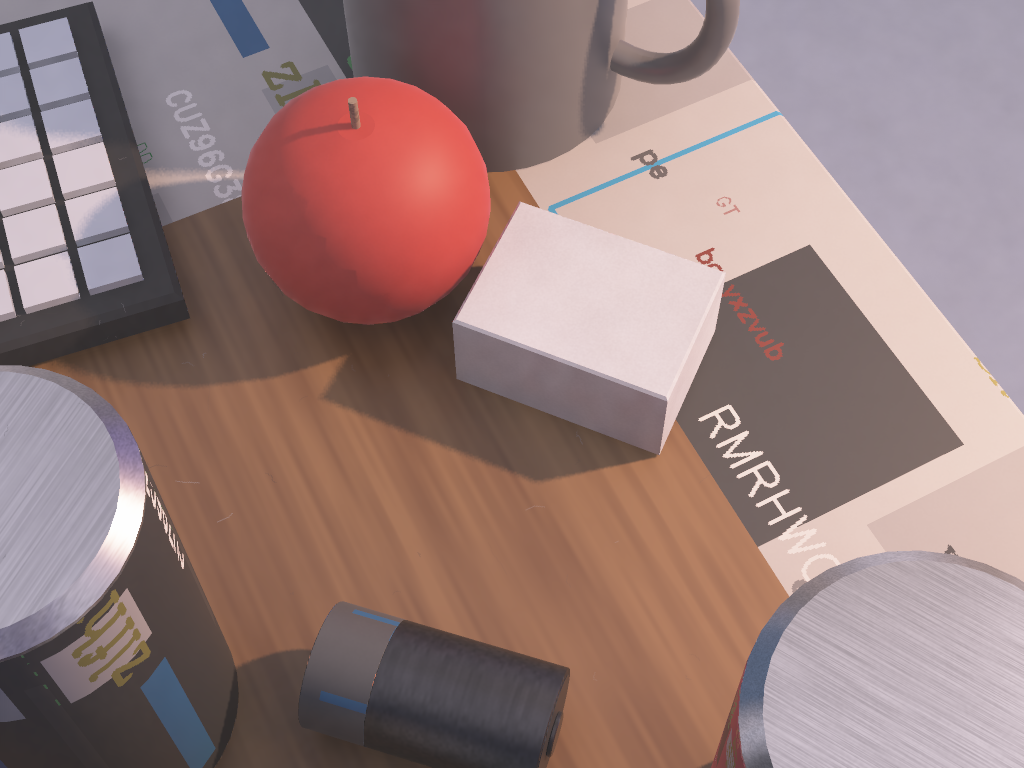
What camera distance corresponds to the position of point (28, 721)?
30.9cm

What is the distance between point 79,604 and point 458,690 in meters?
0.111

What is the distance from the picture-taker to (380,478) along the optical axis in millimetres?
435

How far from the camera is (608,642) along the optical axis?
1.340 ft

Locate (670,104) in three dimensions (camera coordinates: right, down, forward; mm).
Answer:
(53, -93, 507)

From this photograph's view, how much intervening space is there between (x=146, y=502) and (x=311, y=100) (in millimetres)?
163

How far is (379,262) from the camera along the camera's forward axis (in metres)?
0.416

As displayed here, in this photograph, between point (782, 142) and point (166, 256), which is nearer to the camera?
point (166, 256)

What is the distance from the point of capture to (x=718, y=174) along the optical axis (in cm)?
49.1

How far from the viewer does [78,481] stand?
11.70 inches

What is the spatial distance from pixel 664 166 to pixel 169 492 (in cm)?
18.7

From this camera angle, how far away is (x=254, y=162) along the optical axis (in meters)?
0.427

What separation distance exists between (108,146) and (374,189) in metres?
0.117

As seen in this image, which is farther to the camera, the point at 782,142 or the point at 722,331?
the point at 782,142

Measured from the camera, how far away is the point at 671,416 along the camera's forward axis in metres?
0.431

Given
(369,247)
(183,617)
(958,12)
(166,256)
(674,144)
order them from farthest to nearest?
(958,12) > (674,144) > (166,256) > (369,247) > (183,617)

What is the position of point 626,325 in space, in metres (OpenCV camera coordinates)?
(0.032, -0.016, 0.423)

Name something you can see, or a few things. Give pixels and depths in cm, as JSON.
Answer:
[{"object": "battery", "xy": [430, 693], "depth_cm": 36.8}]
